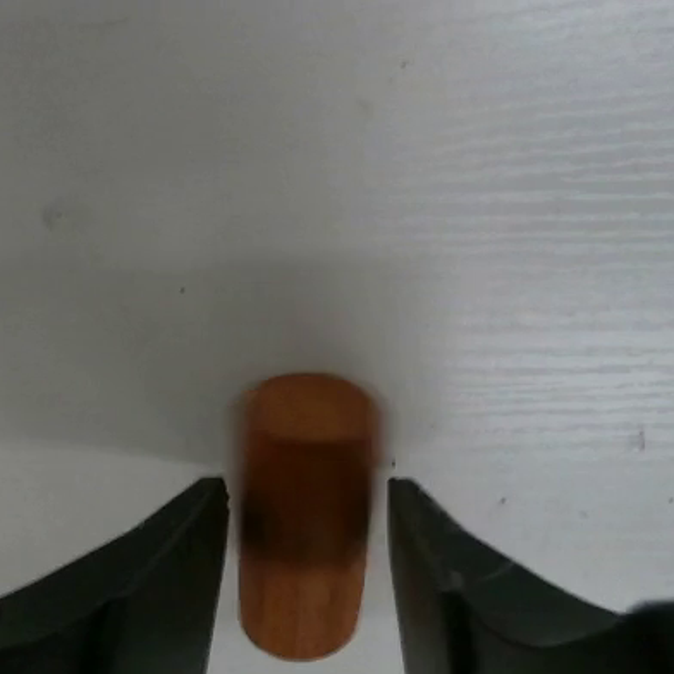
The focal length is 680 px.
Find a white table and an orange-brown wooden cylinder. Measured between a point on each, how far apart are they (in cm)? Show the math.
White table: pixel (599, 236), depth ≈ 13.0 cm
Orange-brown wooden cylinder: pixel (306, 554), depth ≈ 15.0 cm
Difference across the image ≈ 8.7 cm
Depth difference = 15.0 - 13.0 = 2.0 cm
Total distance = √(difference across the image² + depth difference²) = √(8.7² + 2.0²) = 8.9 cm
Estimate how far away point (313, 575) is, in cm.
15.2
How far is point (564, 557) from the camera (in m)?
0.101
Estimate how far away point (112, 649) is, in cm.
8.4
